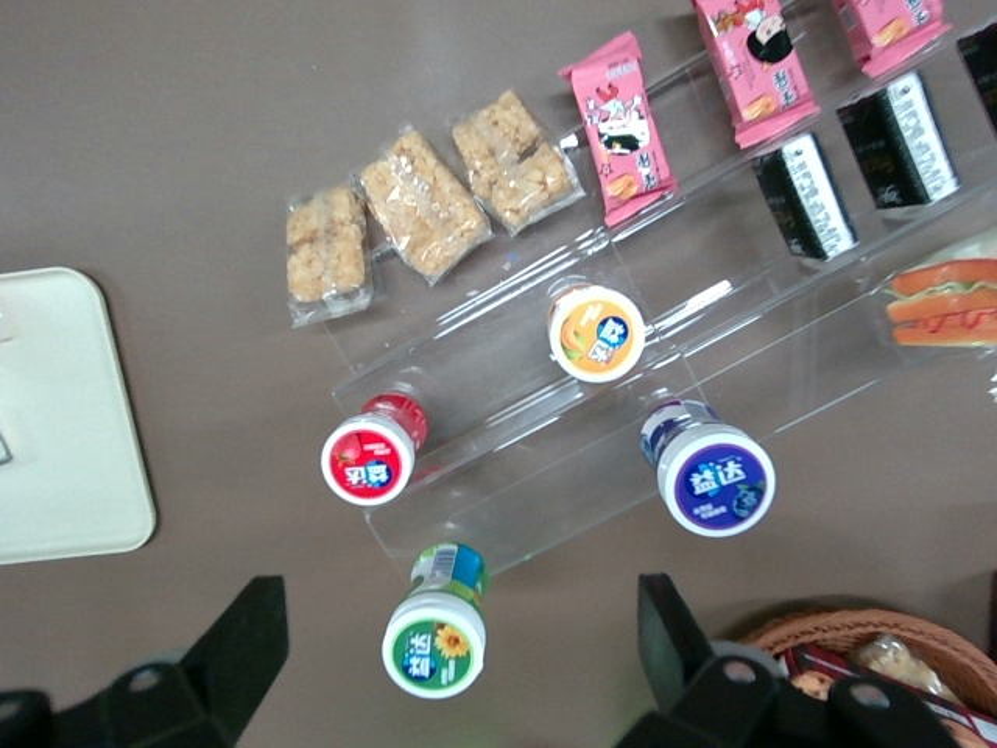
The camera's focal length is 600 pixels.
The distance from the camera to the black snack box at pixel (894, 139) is 34.5 centimeters.
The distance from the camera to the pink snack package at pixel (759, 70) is 41.1 centimeters.
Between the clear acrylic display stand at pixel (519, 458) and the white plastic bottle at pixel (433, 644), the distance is 23.9 centimeters.
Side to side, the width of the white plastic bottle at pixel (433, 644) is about 5.0 centimeters.
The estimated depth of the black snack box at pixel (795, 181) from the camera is 35.0 centimeters.
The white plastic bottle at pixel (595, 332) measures 5.5 centimeters across.
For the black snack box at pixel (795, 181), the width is 3.9 centimeters.
